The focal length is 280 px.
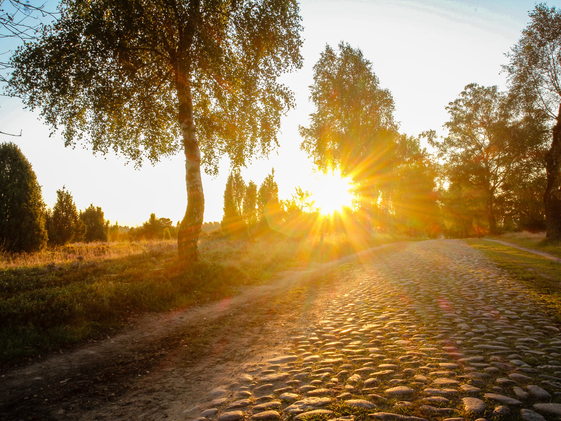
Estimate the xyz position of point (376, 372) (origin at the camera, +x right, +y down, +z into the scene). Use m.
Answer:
(1.10, 1.86, 3.28)

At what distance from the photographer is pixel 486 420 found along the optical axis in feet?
7.42

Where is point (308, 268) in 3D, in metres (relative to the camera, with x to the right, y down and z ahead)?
(1.50, 3.18, 15.42)

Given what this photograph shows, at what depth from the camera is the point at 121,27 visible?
8.71 meters

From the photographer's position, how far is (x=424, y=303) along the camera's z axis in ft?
21.2

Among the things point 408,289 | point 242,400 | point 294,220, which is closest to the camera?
point 242,400

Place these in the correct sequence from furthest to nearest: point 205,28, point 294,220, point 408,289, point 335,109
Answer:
point 294,220
point 335,109
point 205,28
point 408,289

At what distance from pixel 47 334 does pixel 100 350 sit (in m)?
1.14

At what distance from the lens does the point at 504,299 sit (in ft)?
20.5

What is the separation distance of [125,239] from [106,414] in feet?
136

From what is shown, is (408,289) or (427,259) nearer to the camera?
(408,289)

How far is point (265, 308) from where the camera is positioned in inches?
294

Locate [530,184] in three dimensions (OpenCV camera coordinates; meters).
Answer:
(16.28, -1.67, 18.80)

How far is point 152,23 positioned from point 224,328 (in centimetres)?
1011

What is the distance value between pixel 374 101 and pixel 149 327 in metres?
26.4

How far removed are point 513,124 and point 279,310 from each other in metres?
19.7

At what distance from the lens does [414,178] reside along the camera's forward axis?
1616 inches

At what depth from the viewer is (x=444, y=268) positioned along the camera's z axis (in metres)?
11.2

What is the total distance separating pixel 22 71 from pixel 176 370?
32.0 ft

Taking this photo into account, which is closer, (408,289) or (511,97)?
(408,289)

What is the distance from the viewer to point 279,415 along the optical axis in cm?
255

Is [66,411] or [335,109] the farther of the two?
[335,109]

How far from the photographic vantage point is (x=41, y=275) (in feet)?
29.1
